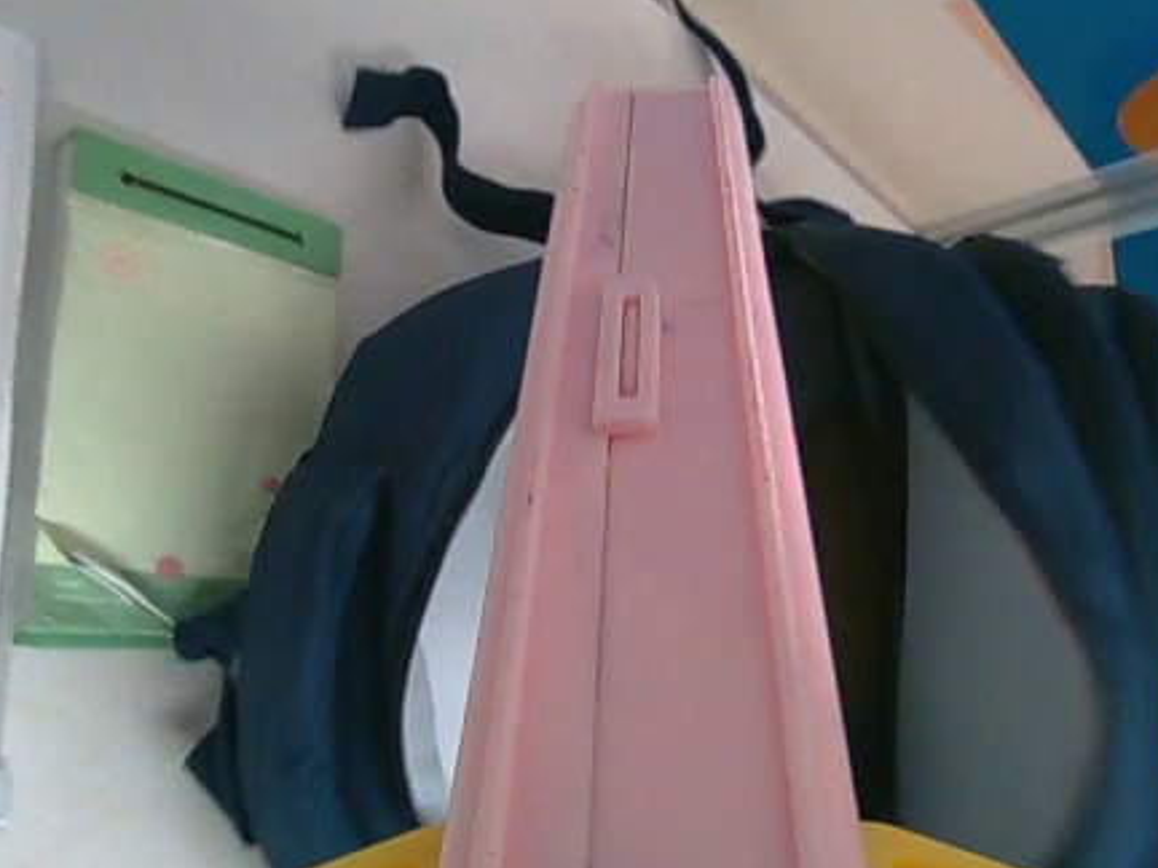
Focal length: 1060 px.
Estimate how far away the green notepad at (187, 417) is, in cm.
33.3
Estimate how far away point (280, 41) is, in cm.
37.8
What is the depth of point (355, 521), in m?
0.275
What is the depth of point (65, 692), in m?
0.287
